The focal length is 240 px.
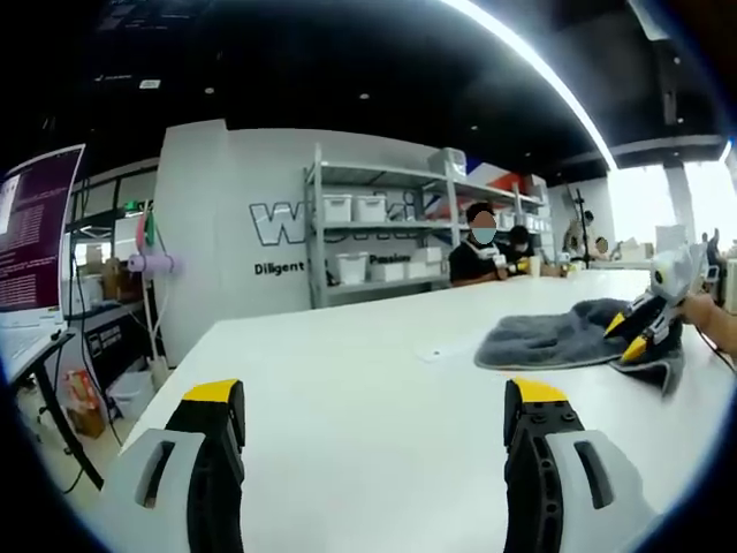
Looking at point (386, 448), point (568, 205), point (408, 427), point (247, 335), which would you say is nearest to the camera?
point (386, 448)

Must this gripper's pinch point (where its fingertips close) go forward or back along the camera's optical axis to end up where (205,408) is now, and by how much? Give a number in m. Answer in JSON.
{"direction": "back", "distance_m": 0.045}

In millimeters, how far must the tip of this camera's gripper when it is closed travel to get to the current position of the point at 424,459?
128

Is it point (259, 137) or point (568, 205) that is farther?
point (568, 205)

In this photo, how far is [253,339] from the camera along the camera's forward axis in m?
0.557

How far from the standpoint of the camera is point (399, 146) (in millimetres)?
3121

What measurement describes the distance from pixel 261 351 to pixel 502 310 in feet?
2.148

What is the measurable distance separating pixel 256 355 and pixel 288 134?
284.3cm

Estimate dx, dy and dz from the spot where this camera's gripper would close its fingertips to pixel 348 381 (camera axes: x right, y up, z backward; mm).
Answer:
(-33, -106, -211)

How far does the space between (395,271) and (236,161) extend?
2.127m

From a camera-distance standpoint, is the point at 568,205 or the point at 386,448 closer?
the point at 386,448

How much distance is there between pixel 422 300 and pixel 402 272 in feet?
4.942

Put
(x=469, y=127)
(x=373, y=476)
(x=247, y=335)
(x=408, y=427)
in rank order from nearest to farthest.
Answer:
(x=373, y=476)
(x=408, y=427)
(x=247, y=335)
(x=469, y=127)

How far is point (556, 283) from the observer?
3.244ft

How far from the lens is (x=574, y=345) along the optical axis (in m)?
0.299

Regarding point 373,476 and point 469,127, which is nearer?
point 373,476

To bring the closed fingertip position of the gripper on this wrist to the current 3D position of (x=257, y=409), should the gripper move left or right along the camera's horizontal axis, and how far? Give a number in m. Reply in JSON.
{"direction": "left", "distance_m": 0.144}

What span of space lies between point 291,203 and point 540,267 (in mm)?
2434

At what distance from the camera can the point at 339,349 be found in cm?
47.8

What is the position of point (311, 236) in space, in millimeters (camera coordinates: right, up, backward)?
(-655, 418, -2542)

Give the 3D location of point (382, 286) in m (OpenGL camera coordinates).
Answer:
(0.096, -0.098, -2.293)

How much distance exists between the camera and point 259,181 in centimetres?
232.9

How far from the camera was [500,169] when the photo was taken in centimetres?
416.8

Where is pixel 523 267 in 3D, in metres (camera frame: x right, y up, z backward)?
(0.963, 0.051, -1.349)

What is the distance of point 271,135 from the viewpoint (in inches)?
92.66

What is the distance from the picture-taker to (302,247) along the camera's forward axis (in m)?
2.570

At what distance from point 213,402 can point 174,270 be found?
2559 millimetres
